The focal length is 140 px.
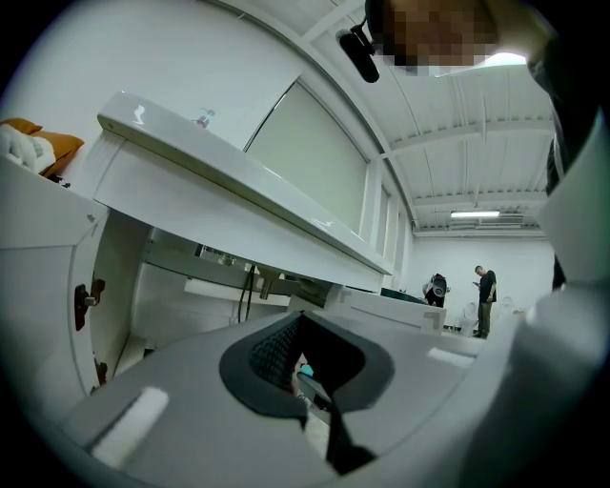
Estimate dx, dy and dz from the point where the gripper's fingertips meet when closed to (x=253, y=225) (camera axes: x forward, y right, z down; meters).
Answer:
(0.117, -0.086, -0.078)

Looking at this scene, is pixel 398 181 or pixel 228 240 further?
pixel 398 181

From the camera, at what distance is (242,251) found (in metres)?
0.217

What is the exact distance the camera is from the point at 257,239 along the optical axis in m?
0.233

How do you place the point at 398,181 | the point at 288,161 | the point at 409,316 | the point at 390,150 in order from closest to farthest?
the point at 409,316, the point at 288,161, the point at 390,150, the point at 398,181

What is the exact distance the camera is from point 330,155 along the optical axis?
1393 mm

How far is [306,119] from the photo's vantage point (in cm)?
116.6

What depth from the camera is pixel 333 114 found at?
143.1 cm

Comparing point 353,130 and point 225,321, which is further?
point 353,130

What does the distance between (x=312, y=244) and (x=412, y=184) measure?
11.235 feet

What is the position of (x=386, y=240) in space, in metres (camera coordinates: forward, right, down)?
(2.560, 1.663, -0.001)

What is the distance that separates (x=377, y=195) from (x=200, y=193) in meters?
2.203

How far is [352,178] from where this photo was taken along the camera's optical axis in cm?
169.6

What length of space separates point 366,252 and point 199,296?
2.249 feet

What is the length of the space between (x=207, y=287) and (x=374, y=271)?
0.721 m

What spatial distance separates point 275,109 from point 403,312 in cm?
150.6

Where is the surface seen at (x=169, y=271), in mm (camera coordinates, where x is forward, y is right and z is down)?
(444, -522, 121)

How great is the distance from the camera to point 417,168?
2.073 metres

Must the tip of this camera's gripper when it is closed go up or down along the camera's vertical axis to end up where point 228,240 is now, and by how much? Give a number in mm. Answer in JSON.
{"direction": "up", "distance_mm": 53}

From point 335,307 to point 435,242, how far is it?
4.702 meters

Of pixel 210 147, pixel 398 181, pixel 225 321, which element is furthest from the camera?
pixel 398 181

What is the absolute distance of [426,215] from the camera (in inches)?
124.19

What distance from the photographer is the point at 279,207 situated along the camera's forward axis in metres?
0.227

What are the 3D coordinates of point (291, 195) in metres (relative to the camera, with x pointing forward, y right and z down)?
(0.233, -0.017, -0.075)

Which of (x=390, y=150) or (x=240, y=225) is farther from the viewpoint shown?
(x=390, y=150)

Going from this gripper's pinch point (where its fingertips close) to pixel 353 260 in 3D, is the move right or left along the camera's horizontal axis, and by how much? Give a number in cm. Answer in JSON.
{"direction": "right", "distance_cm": 15.6}

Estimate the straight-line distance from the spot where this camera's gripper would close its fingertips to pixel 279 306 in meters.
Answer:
0.769
